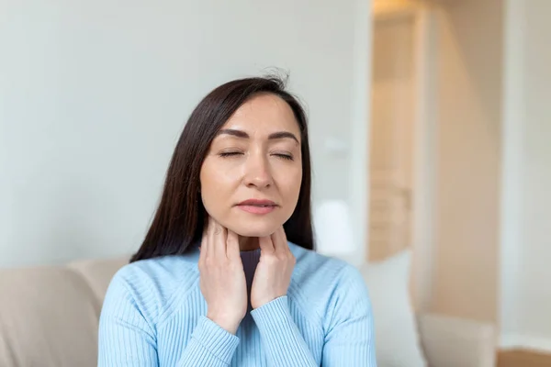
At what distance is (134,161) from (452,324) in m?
1.26

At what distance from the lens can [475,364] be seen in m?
2.26

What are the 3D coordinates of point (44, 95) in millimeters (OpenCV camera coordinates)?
(-659, -250, 1875)

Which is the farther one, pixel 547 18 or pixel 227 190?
pixel 547 18

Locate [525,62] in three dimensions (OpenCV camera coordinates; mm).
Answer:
(1733, -836, 4551)

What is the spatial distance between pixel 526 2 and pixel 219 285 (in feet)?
13.6

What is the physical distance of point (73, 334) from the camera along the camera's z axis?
151 centimetres

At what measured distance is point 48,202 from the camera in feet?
6.20

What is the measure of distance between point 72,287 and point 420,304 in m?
3.74

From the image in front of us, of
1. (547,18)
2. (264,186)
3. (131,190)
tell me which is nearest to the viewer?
(264,186)

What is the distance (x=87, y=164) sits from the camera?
203 centimetres

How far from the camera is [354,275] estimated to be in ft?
4.13

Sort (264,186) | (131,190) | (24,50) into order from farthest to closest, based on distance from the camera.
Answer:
(131,190) > (24,50) > (264,186)

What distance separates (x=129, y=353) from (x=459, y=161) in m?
4.06

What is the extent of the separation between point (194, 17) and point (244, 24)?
33 cm

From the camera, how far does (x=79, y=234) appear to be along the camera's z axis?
1990mm

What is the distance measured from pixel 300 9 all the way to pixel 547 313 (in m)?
2.74

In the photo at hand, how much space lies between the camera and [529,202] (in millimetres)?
4516

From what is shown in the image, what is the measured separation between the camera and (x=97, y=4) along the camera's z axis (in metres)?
2.04

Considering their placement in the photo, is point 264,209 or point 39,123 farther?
point 39,123

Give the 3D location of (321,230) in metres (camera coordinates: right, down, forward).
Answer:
(0.19, 0.19, 2.64)

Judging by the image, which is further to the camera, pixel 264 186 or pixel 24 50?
pixel 24 50

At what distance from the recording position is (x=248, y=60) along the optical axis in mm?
2693
